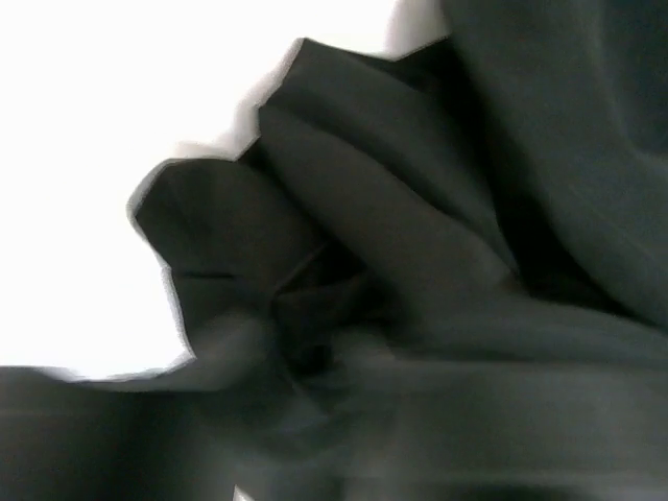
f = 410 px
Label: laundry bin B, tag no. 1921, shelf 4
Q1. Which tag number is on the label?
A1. 1921

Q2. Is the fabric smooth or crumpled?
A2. crumpled

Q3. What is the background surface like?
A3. a plain, bright white surface

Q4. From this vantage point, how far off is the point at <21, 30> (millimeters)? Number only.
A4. 118

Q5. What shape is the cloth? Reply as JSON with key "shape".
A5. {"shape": "irregular"}

